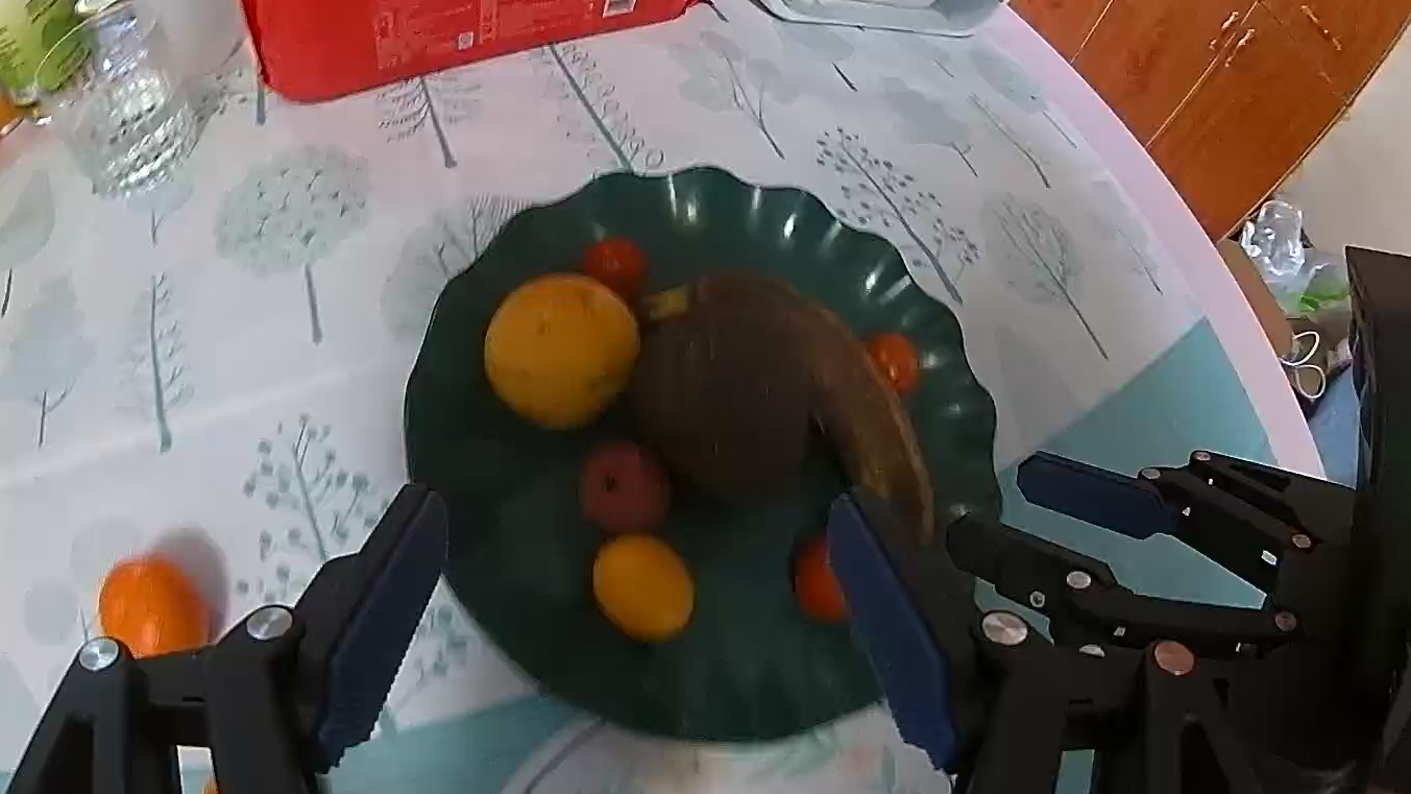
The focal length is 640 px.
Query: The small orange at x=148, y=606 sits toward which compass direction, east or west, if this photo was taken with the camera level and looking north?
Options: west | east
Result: west
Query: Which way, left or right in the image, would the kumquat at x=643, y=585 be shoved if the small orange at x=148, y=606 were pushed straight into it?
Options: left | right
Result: right
